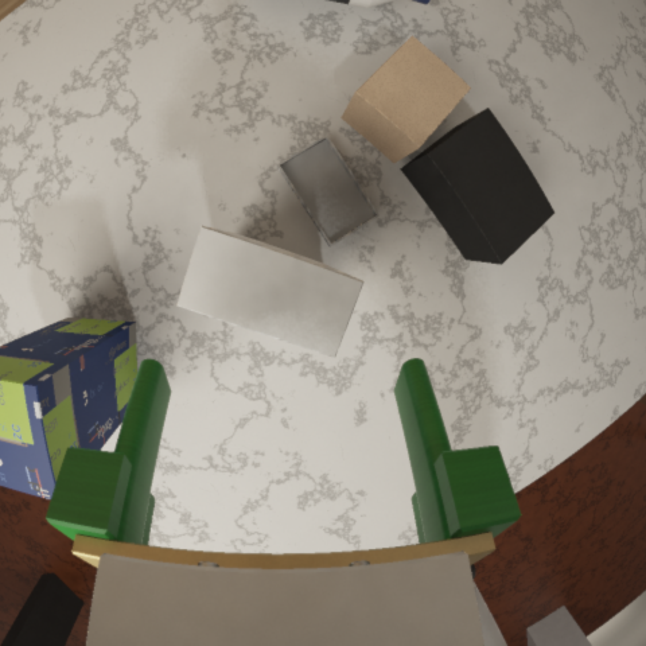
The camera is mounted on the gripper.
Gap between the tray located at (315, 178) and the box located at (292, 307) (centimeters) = 1.5
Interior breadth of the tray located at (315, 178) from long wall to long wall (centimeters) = 4.6
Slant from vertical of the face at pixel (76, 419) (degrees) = 0
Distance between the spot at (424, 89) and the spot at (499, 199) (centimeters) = 10.1
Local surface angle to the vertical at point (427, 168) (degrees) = 0
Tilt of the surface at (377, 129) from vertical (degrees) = 0
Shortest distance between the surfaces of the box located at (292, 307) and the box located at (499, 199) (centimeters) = 10.7
